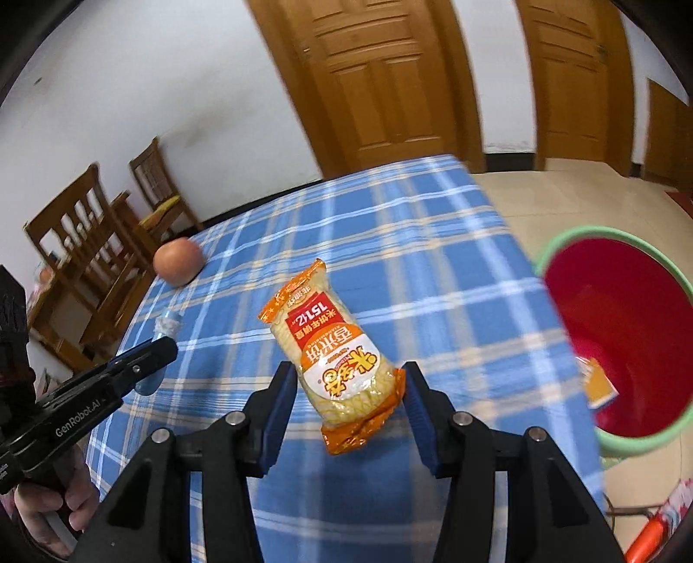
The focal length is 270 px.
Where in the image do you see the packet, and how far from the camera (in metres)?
[334,355], 0.115 metres

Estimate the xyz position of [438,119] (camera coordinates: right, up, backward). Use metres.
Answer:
(0.555, 1.102, -1.274)

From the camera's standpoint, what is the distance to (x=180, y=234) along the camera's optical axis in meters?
1.796

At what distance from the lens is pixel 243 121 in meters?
1.194

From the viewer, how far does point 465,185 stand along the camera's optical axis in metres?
0.271

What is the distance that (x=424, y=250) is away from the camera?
0.225 meters

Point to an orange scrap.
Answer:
(600, 386)

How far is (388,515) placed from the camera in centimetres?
10.9

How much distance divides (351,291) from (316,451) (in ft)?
0.424

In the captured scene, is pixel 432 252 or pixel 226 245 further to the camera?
pixel 226 245

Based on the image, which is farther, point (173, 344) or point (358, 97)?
point (358, 97)

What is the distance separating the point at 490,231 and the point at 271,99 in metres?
1.462

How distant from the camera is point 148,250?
1048 mm

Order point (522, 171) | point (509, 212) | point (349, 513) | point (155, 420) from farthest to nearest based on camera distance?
point (522, 171) → point (509, 212) → point (155, 420) → point (349, 513)

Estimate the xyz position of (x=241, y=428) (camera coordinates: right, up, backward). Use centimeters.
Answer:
(-3.3, -4.0, -7.2)

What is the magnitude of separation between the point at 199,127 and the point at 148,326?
1548 mm

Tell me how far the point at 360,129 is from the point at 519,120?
0.977 metres

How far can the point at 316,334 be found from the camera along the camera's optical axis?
12.4cm

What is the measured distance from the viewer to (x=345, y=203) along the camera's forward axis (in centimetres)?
32.1
